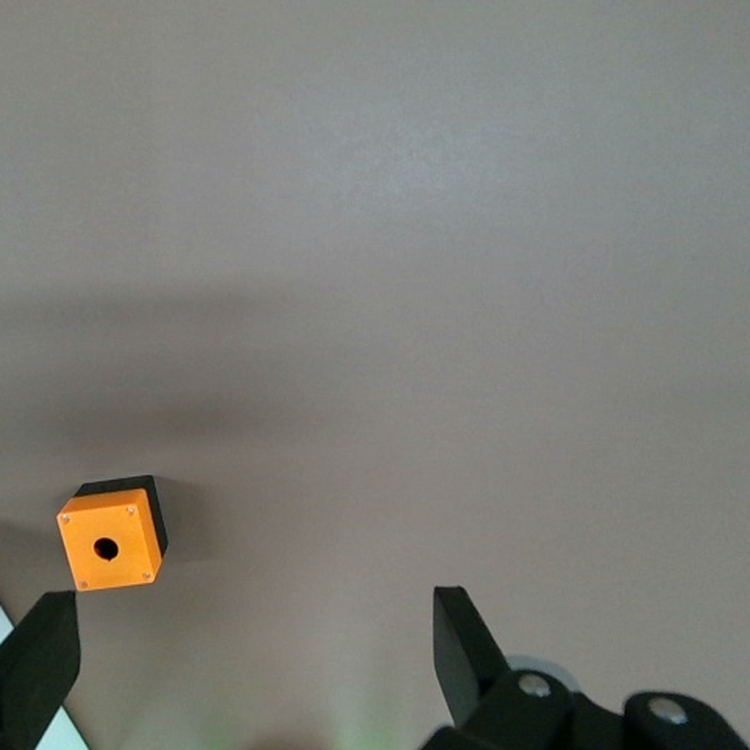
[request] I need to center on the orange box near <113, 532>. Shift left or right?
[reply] From what I can see, left.
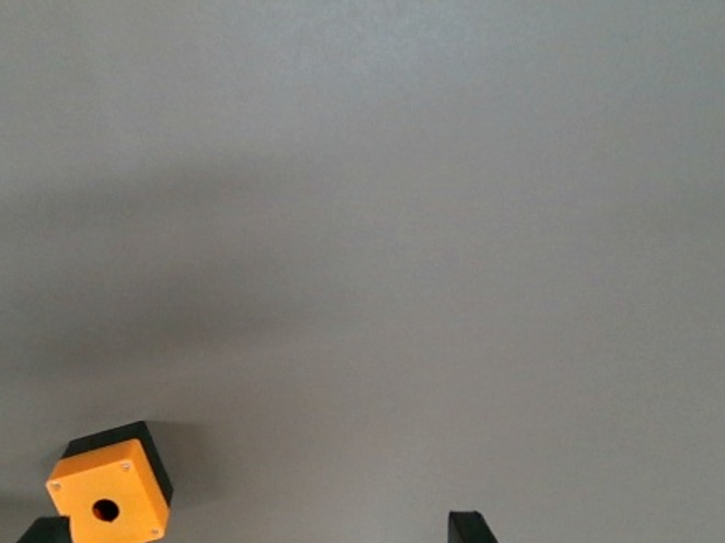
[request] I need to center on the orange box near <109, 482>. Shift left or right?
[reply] From what I can see, left.
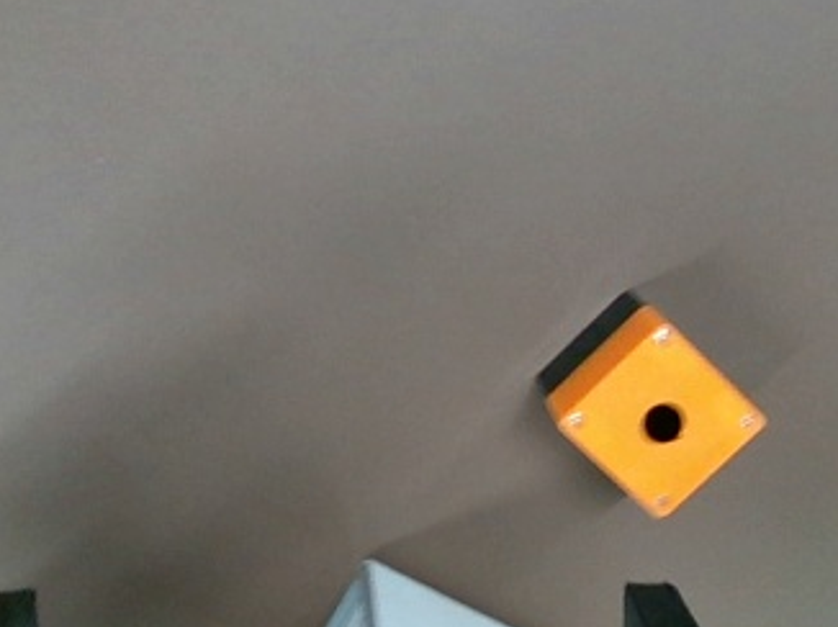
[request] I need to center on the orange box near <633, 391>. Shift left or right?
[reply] From what I can see, right.
